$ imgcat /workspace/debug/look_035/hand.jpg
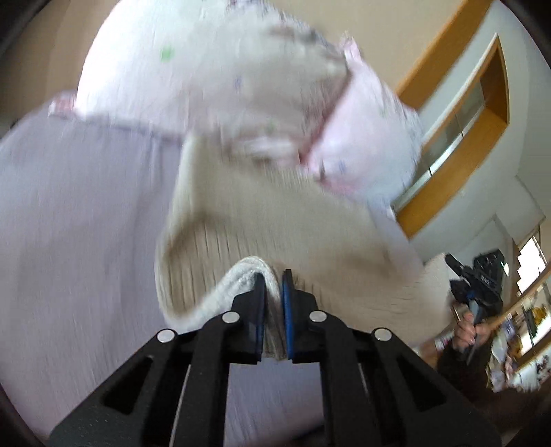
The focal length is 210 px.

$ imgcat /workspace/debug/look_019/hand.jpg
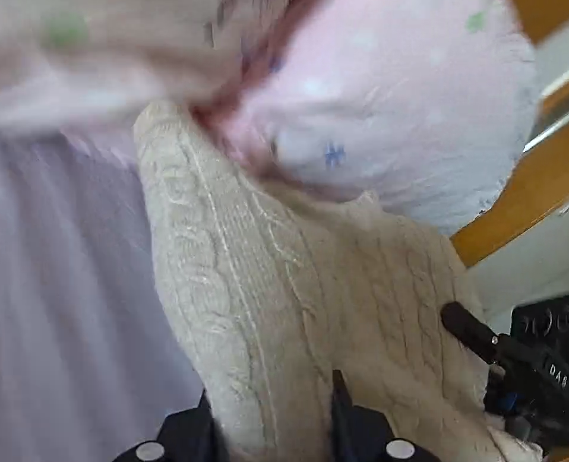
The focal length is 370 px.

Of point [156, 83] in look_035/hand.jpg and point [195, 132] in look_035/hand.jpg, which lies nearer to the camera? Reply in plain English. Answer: Out of point [156, 83] in look_035/hand.jpg and point [195, 132] in look_035/hand.jpg, closest to the camera is point [156, 83] in look_035/hand.jpg.
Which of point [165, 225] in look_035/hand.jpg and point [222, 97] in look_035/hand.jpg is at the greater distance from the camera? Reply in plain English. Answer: Depth comparison of point [165, 225] in look_035/hand.jpg and point [222, 97] in look_035/hand.jpg: the farther is point [222, 97] in look_035/hand.jpg.
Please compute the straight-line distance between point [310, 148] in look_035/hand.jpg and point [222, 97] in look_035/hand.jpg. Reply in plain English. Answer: Taking depth into account, point [310, 148] in look_035/hand.jpg and point [222, 97] in look_035/hand.jpg are 25.7 centimeters apart.
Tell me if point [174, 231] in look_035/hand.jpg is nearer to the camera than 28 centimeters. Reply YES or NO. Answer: YES
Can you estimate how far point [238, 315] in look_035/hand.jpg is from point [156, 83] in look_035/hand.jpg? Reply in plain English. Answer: The Euclidean distance from point [156, 83] in look_035/hand.jpg to point [238, 315] in look_035/hand.jpg measures 32.0 centimeters.
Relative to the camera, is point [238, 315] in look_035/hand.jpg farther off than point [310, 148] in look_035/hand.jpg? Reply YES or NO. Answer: NO
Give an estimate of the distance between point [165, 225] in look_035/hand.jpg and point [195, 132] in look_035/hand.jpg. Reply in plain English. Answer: The straight-line distance between point [165, 225] in look_035/hand.jpg and point [195, 132] in look_035/hand.jpg is 19.0 centimeters.
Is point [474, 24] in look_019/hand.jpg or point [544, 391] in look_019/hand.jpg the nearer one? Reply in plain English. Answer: Of point [474, 24] in look_019/hand.jpg and point [544, 391] in look_019/hand.jpg, the camera is closer to point [544, 391] in look_019/hand.jpg.
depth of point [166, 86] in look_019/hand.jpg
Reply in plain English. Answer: From the lens, point [166, 86] in look_019/hand.jpg is about 18.7 centimeters away.
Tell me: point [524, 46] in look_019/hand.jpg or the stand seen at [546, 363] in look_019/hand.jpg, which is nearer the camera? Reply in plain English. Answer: Weighing point [524, 46] in look_019/hand.jpg against the stand seen at [546, 363] in look_019/hand.jpg for camera distance, the nearer is the stand seen at [546, 363] in look_019/hand.jpg.
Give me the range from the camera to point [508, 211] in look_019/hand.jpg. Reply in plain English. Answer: The distance from the camera to point [508, 211] in look_019/hand.jpg is 168.2 centimeters.
